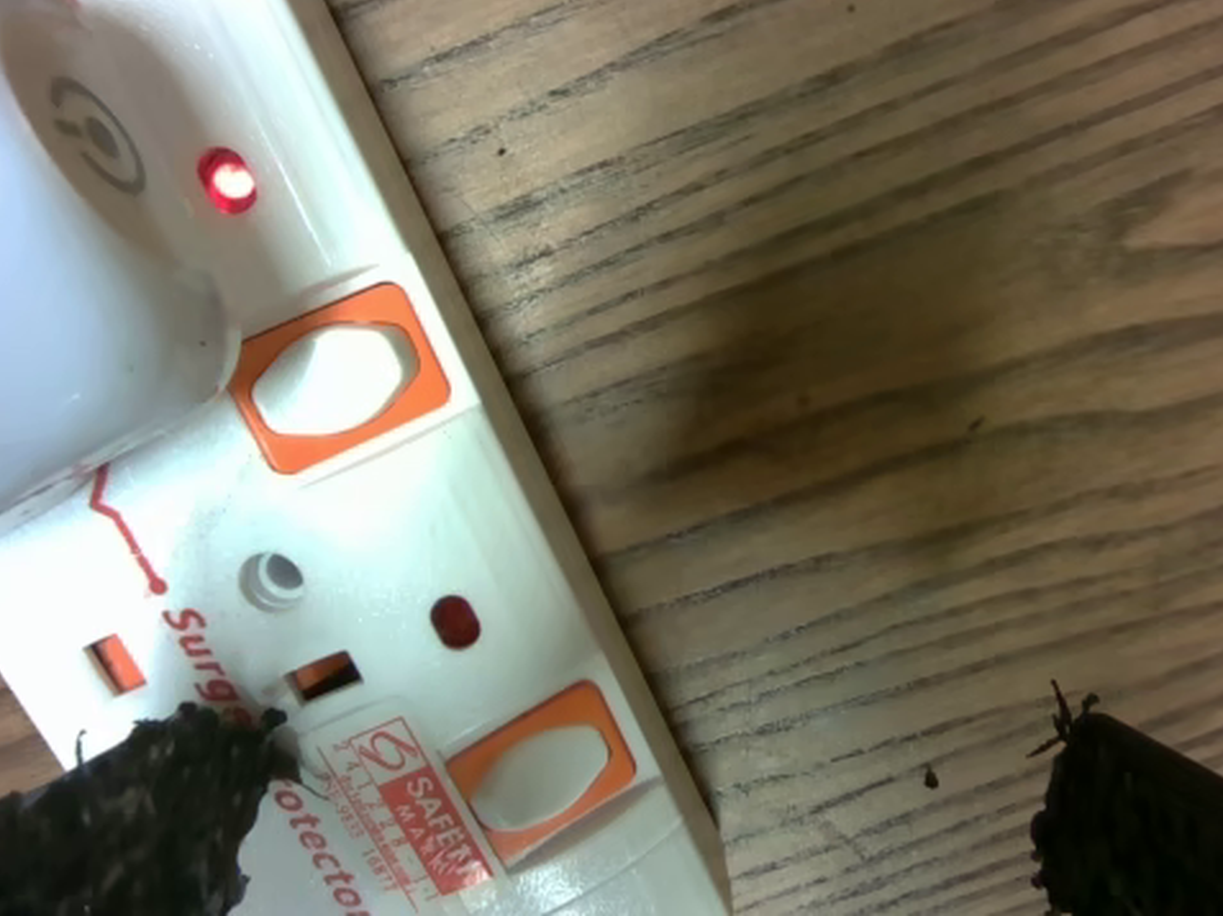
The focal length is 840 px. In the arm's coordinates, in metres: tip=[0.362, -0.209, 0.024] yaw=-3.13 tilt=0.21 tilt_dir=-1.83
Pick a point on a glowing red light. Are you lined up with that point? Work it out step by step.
Glowing red light: pixel (224, 173)
Where the gripper would land: (650, 667)
Error right in the image ~ -0.045 m
Error up in the image ~ 0.064 m
Image right, in the arm's axes = (cos(yaw), sin(yaw)) = (cos(-3.13), sin(-3.13)) = (-1.000, -0.012)
Image up, in the arm's axes = (-sin(yaw), cos(yaw)) = (0.012, -1.000)
Move = error right * image right + error up * image up = -0.045 * (-1.000, -0.012) + 0.064 * (0.012, -1.000) = (0.046, -0.063) m
New position = tip + move = (0.362, -0.209) + (0.046, -0.063) = (0.408, -0.272) m
Distance to move = sqrt(0.046**2 + (-0.063)**2) = 0.078 m
Lined up (within 0.02 m)? 0.078 >= 0.02, so no
